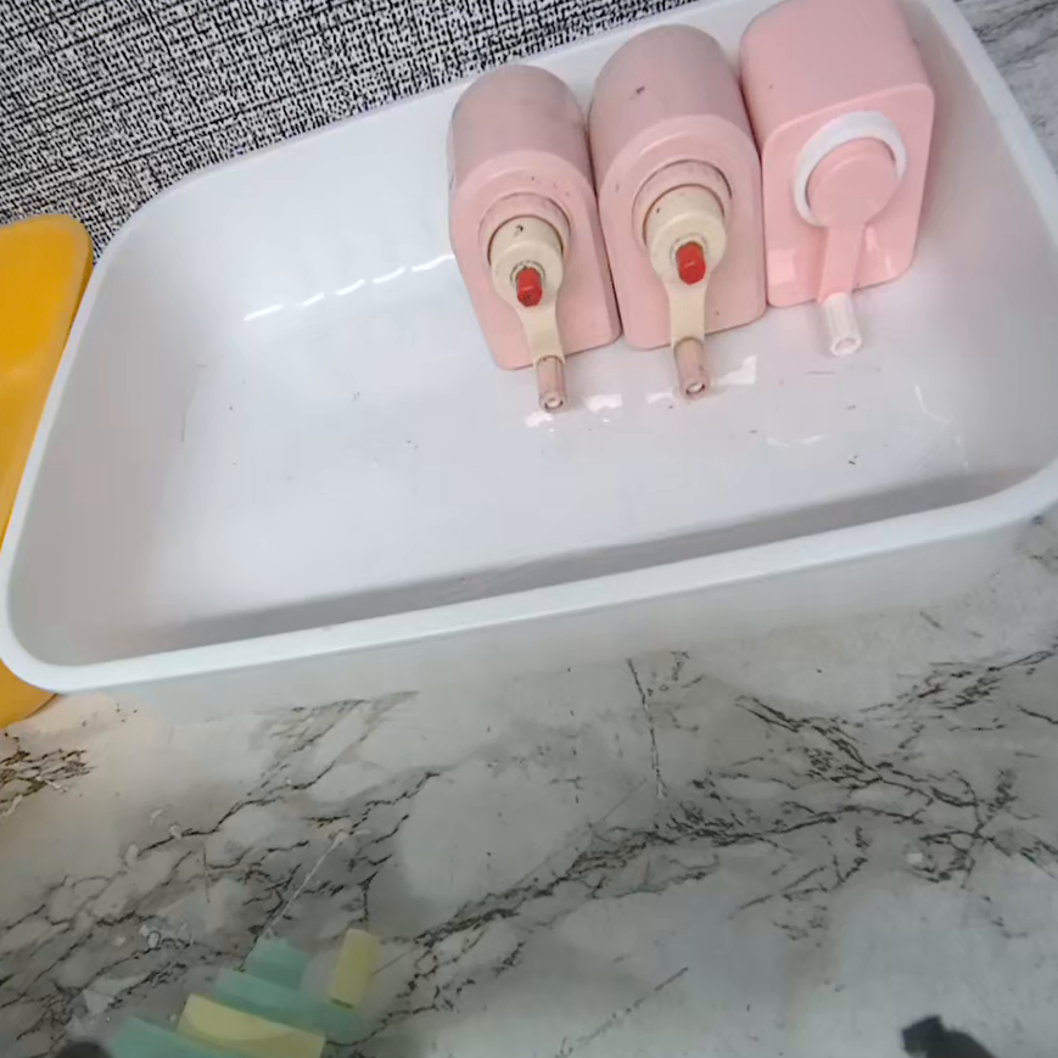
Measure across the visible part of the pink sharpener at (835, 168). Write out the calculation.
True span ≈ 5.6 cm
Edges: (762, 177), (928, 157)
Span in pixels = √((928 − 762)² + (177 − 157)²) = 167 px
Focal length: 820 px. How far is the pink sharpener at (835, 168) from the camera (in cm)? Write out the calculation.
Depth = focal length × true span ÷ span in pixels = 820 × 5.6 ÷ 167 = 27.5 cm
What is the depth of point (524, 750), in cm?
28.3
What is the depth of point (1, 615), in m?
0.28
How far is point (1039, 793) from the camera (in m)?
0.23
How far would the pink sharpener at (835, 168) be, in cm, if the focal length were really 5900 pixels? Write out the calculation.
Depth = focal length × true span ÷ span in pixels = 5900 × 5.6 ÷ 167 = 197.8 cm
